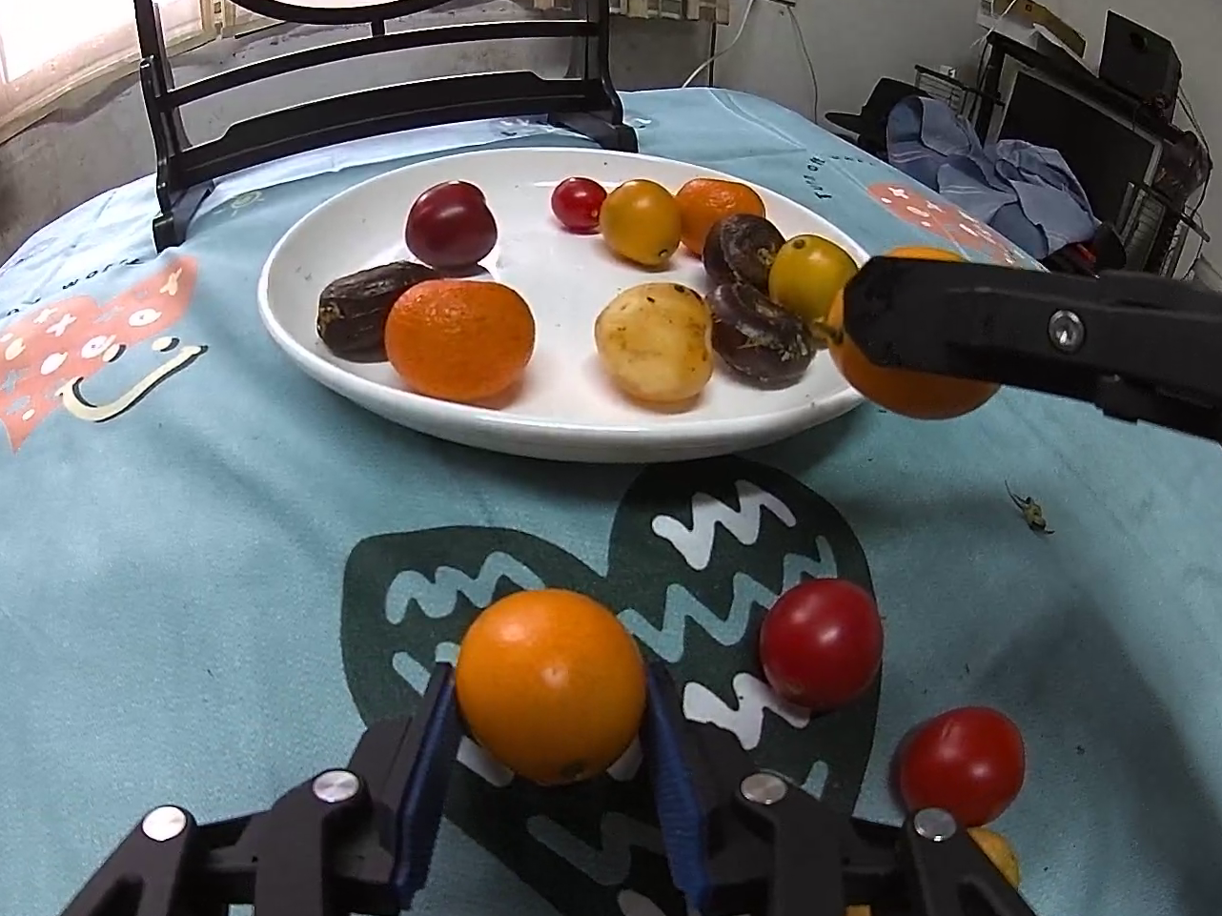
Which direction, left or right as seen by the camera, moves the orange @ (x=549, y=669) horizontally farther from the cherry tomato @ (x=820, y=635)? left
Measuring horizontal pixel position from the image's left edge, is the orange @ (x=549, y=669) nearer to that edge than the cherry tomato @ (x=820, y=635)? yes
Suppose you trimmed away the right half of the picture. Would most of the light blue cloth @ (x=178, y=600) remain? yes
